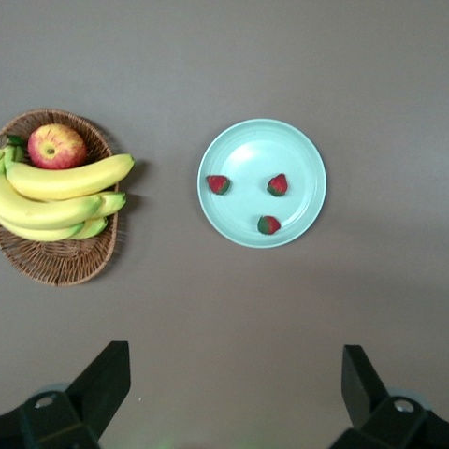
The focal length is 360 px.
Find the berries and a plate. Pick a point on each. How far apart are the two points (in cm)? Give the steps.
Berries: pixel (217, 185), depth ≈ 56.2 cm
Plate: pixel (237, 151), depth ≈ 57.3 cm
Gap in the image plane ≈ 6.3 cm
Depth gap = 57.3 − 56.2 = 1.1 cm
Total distance = √(gap in the image plane² + depth gap²) = √(6.3² + 1.1²) = 6.4 cm
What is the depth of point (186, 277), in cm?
62.0
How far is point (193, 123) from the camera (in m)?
0.573
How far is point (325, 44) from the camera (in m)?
0.545
